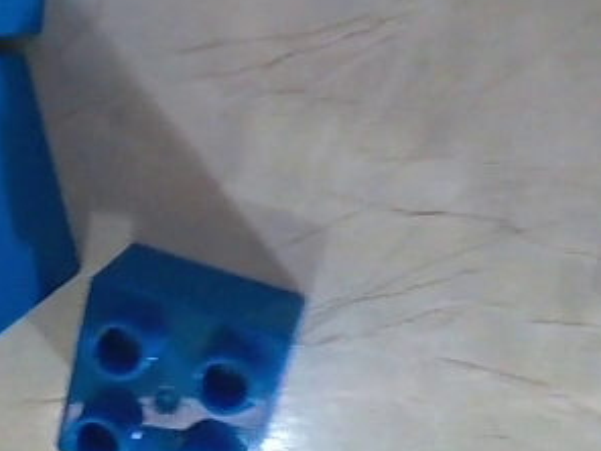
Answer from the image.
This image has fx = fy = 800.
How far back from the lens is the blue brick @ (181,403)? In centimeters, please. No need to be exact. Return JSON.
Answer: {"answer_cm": 12}
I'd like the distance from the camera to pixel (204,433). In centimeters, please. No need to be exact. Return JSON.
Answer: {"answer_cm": 12}
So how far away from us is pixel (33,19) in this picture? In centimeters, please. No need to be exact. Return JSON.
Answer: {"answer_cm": 12}
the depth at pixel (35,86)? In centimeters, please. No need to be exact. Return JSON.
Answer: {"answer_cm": 13}
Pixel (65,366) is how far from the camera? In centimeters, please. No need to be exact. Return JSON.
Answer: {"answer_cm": 14}
